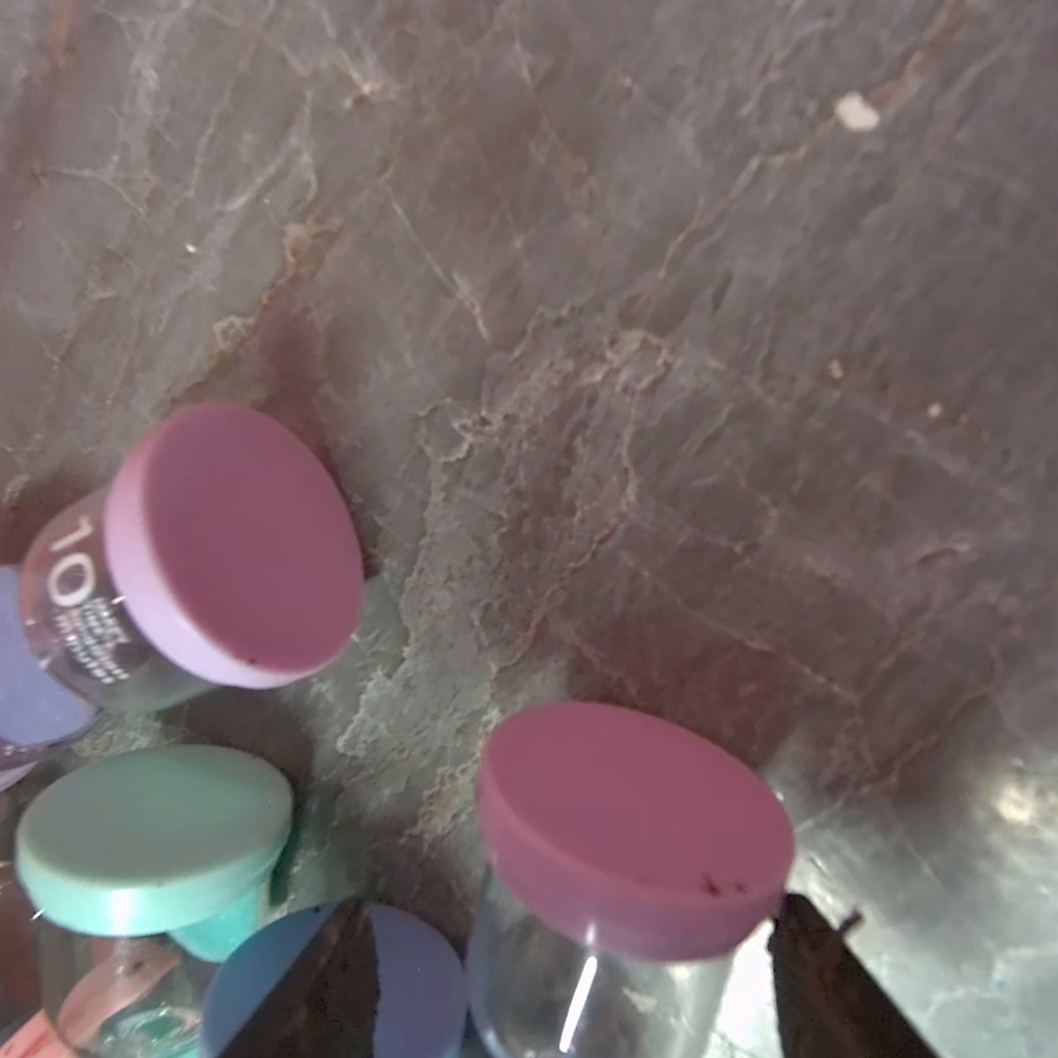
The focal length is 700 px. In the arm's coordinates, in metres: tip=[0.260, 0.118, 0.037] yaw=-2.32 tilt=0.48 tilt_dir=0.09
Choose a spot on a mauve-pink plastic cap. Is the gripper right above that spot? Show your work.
Mauve-pink plastic cap: pixel (234, 554)
Going straight down, the gripper lands at: (632, 833)
Gap right in the image ≈ -0.054 m
Gap up in the image ≈ 0.048 m
Image right, in the arm's axes = (cos(yaw), sin(yaw)) = (cos(-2.32), sin(-2.32)) = (-0.681, -0.732)
Image up, in the arm's axes = (-sin(yaw), cos(yaw)) = (0.732, -0.681)
Move = gap right × image right + gap up × image up = -0.054 × (-0.681, -0.732) + 0.048 × (0.732, -0.681) = (0.072, 0.007) m
Target = tip + move = (0.260, 0.118) + (0.072, 0.007) = (0.332, 0.125) m
Distance to move = √(0.072² + 0.007²) = 0.072 m
Lined up (within 0.02 m)? 0.072 ≥ 0.02, so no
